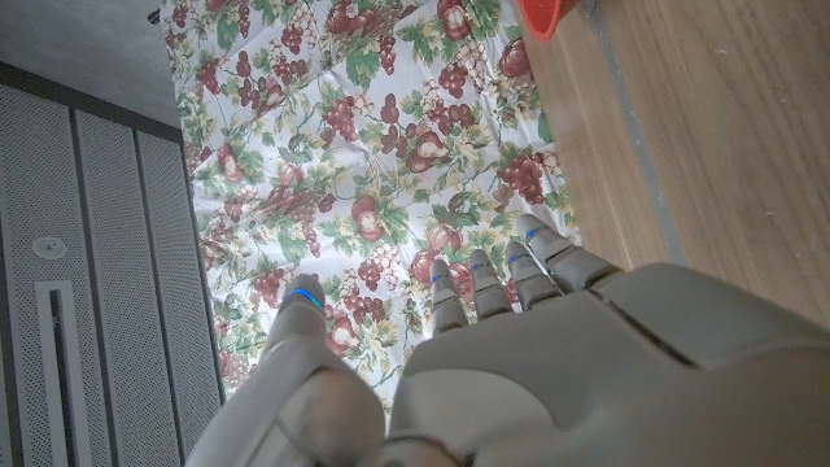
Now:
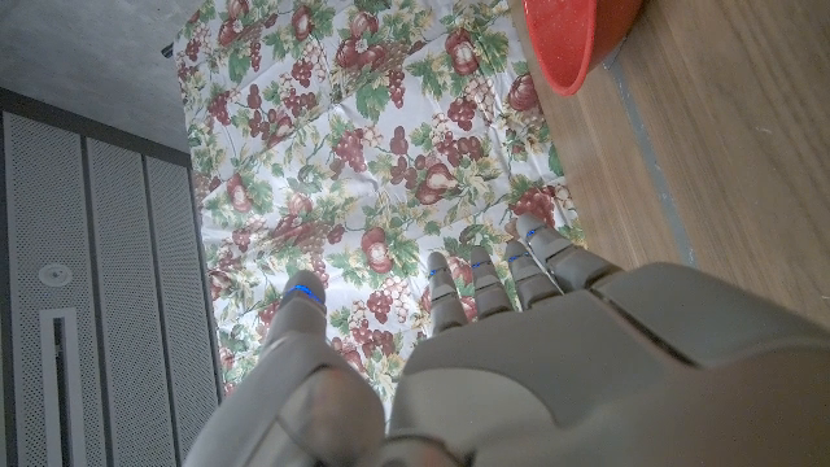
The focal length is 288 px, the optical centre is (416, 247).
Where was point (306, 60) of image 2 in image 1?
[296, 25]
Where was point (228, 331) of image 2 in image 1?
[222, 300]
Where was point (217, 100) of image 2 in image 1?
[206, 68]
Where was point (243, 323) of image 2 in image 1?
[236, 292]
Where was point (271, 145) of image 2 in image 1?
[261, 114]
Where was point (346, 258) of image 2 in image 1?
[337, 227]
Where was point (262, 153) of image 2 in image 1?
[252, 122]
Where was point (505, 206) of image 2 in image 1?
[493, 174]
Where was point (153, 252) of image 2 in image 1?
[148, 228]
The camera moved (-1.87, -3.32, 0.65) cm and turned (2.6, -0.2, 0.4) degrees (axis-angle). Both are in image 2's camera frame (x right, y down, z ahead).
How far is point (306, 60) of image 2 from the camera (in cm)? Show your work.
Same point in image 1: (296, 25)
Lens distortion: small, but non-square pixels can throw off triangulation
Depth by eye: about 70.1 cm
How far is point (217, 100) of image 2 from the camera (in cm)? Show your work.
Same point in image 1: (206, 68)
Lens distortion: small, but non-square pixels can throw off triangulation
Depth by eye: about 77.5 cm
